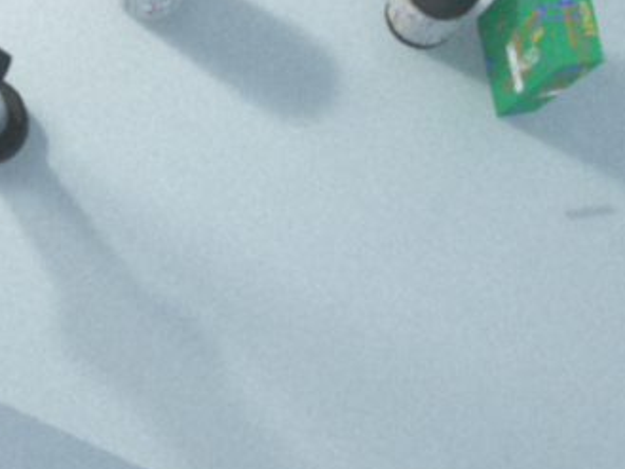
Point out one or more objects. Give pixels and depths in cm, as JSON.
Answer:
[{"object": "box", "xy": [540, 33], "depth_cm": 94.3}]

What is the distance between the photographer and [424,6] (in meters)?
0.982

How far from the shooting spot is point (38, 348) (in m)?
0.994

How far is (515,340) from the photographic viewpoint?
1054 millimetres

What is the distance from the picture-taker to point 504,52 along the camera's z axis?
3.383 ft

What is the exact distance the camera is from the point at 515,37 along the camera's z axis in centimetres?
99.8

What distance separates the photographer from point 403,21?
3.401ft
